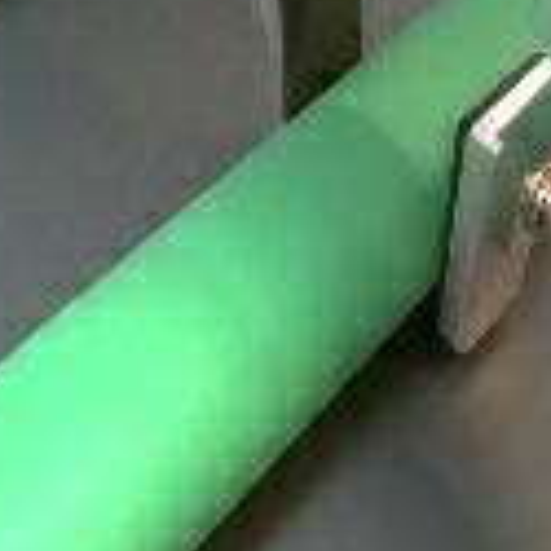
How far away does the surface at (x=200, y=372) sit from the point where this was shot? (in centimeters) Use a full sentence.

Along the camera's viewing axis, the surface at (x=200, y=372) is 11.4 cm out.

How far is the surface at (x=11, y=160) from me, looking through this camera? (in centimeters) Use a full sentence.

In camera coordinates, the surface at (x=11, y=160) has a depth of 18.3 cm.

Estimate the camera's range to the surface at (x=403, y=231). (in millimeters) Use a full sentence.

The surface at (x=403, y=231) sits 132 mm from the camera.

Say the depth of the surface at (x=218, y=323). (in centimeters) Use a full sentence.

The estimated depth of the surface at (x=218, y=323) from the camera is 11.7 cm.

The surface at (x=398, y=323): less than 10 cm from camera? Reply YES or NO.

NO

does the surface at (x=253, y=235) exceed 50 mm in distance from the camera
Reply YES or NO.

YES

